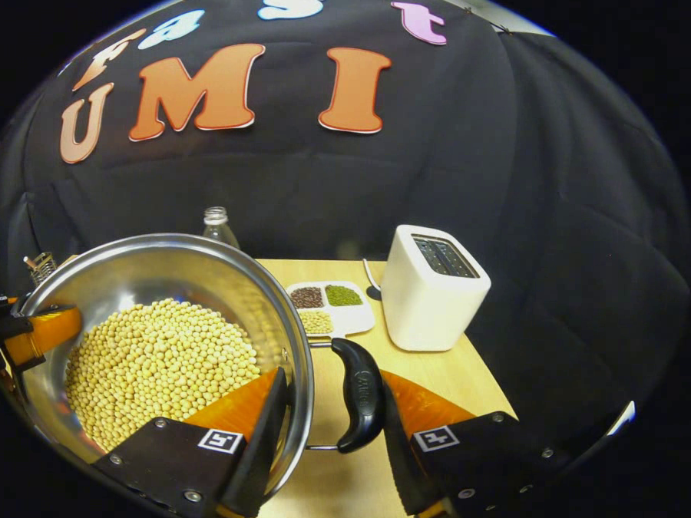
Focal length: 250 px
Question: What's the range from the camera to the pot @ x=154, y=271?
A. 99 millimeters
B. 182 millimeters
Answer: B

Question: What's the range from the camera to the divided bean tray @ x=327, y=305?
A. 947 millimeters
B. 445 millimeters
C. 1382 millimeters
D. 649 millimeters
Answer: B

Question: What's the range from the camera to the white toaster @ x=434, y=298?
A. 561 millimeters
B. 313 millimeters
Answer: B

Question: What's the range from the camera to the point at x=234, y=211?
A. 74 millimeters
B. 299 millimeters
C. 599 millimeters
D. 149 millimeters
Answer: C

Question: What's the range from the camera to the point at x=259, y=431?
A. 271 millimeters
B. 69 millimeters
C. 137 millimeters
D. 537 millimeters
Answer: B

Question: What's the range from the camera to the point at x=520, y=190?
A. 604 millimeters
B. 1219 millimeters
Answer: A

